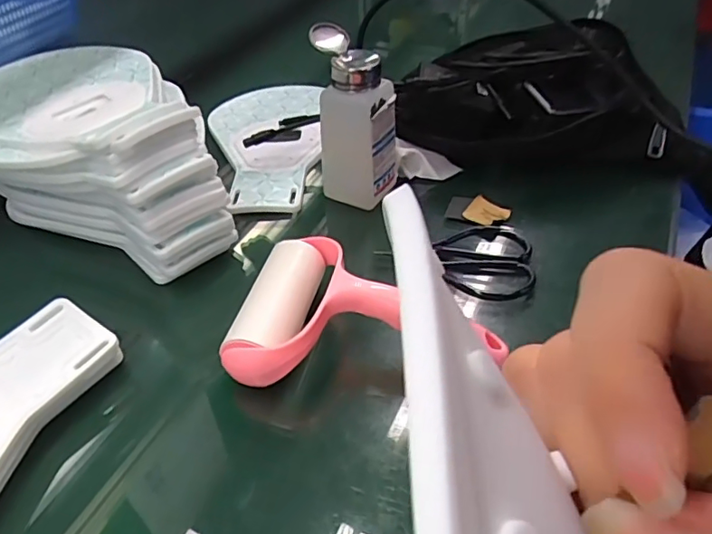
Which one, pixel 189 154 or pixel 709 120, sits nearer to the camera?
pixel 189 154

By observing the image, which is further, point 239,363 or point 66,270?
point 66,270

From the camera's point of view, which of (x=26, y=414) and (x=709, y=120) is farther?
(x=709, y=120)

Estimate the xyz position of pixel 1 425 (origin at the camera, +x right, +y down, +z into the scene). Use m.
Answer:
(-0.215, 0.096, 0.319)

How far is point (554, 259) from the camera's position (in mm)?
447

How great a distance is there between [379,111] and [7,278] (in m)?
0.40

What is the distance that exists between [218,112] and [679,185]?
0.49m

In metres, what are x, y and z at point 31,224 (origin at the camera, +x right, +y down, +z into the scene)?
(-0.304, -0.039, 0.494)

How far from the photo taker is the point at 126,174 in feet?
1.19

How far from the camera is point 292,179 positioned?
534 mm

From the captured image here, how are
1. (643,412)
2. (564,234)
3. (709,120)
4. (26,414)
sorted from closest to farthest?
(643,412), (26,414), (564,234), (709,120)

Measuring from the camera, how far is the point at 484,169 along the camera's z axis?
535mm

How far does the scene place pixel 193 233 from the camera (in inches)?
16.61

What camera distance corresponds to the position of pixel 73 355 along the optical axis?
1.144 ft

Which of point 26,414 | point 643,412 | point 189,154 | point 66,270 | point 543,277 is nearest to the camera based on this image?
point 643,412

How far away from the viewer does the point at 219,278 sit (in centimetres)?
47.0

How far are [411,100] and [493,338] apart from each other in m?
0.25

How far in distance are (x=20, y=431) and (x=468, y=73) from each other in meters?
0.47

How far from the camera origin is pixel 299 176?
1.775 feet

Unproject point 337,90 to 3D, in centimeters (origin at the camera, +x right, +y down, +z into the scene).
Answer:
(-1.6, -14.1, 43.8)

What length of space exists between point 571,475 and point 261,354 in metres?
0.25

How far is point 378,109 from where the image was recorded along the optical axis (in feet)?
1.46

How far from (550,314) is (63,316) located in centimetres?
34.6
